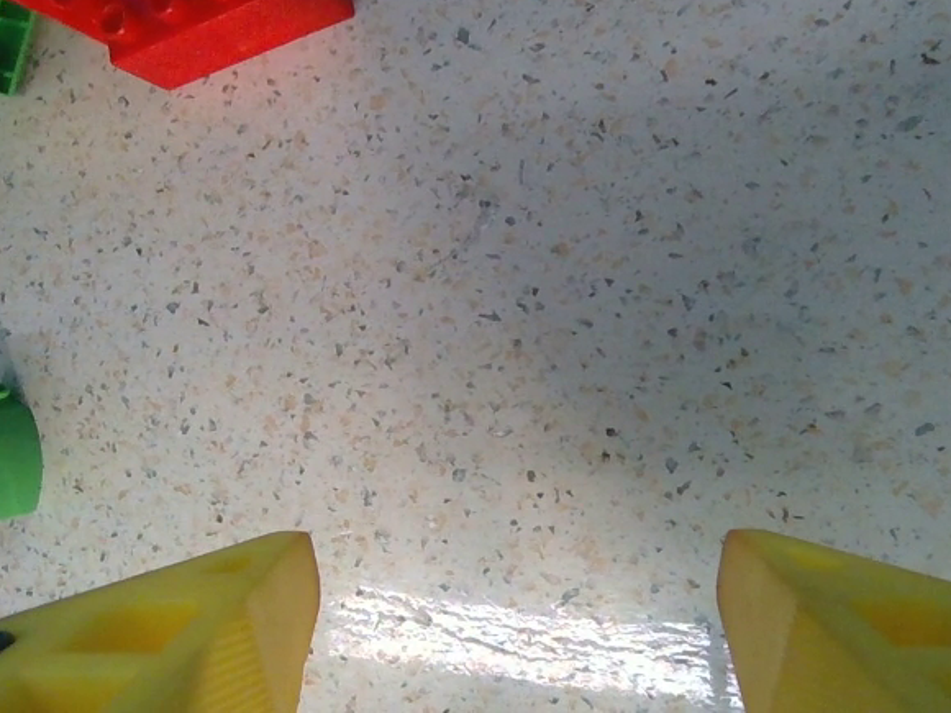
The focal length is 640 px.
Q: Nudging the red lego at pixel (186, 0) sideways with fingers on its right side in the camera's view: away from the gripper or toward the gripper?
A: away from the gripper
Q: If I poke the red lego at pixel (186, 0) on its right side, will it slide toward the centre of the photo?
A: no
